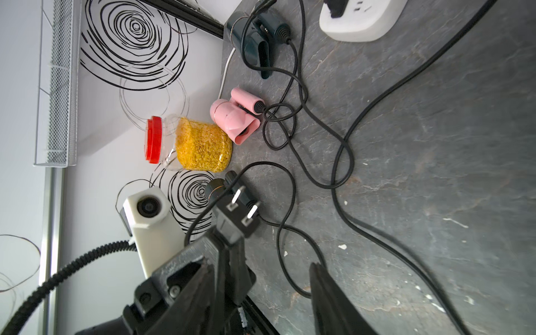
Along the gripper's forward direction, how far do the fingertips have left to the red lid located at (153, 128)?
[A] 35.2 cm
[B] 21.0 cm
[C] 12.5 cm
[A] 35.2 cm
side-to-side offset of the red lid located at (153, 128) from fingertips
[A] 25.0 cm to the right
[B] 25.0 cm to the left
[B] 25.0 cm to the left
